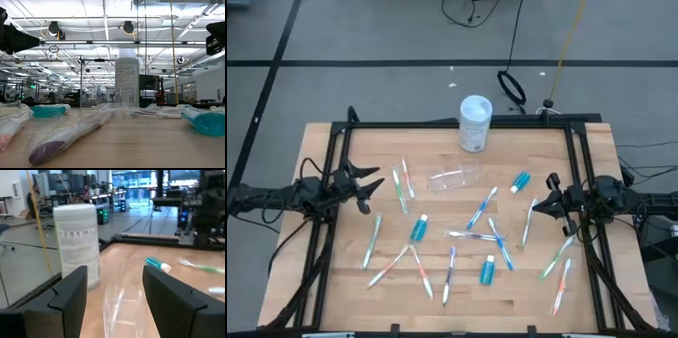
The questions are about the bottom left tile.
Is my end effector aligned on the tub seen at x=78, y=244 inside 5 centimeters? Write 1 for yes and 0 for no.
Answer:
0
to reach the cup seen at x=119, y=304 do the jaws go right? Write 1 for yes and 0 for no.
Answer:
1
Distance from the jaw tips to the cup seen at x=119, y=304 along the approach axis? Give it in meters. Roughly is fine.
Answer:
About 0.23 meters, forward only.
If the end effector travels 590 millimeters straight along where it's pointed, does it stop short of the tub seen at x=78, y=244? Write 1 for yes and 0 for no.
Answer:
0
